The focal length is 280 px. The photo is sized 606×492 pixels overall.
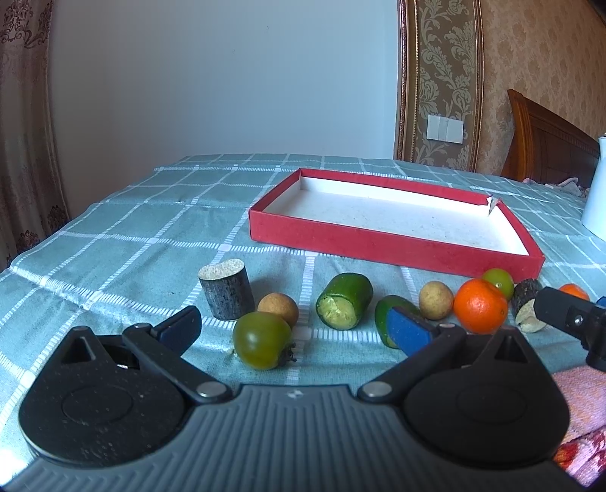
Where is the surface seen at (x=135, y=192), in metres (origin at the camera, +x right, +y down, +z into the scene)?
(-0.293, -0.088, 0.457)

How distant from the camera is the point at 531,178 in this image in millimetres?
915

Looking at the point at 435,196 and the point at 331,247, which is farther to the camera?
the point at 435,196

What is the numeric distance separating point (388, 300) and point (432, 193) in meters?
0.279

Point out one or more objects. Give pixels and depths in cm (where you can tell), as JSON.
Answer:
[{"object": "dark green round fruit", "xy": [261, 334], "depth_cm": 14.6}, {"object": "shallow red box", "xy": [378, 242], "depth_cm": 24.8}, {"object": "tan ball", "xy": [278, 307], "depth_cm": 17.6}, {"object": "pink cloth", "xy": [583, 408]}, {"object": "dark cut stub", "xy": [227, 288], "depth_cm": 18.5}]

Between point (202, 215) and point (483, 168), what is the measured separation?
1.213m

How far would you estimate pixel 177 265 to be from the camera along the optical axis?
0.835ft

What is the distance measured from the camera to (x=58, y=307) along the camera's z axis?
0.181 meters

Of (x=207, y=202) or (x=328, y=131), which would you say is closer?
(x=207, y=202)

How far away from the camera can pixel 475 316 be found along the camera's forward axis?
0.529 ft

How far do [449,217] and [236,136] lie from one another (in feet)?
2.362

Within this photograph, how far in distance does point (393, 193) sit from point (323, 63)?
0.632 meters

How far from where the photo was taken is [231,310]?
19.0 cm

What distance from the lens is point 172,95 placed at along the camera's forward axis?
769mm

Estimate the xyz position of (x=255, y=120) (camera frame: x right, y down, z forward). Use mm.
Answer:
(-126, -387, 848)

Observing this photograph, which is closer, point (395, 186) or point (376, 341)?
point (376, 341)

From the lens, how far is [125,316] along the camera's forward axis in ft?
0.614

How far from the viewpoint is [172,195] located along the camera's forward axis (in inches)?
16.96
